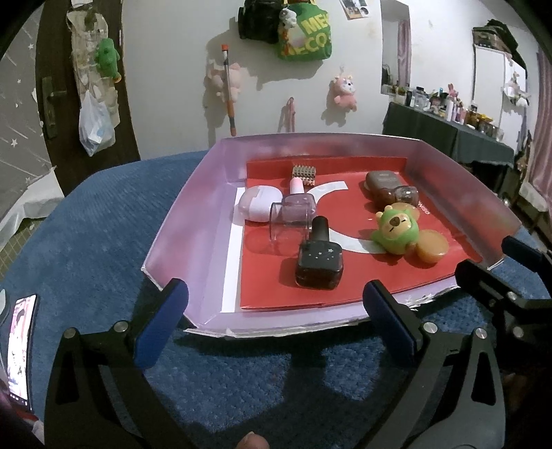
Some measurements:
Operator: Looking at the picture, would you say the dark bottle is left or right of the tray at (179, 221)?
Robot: Right
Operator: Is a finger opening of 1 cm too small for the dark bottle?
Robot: Yes
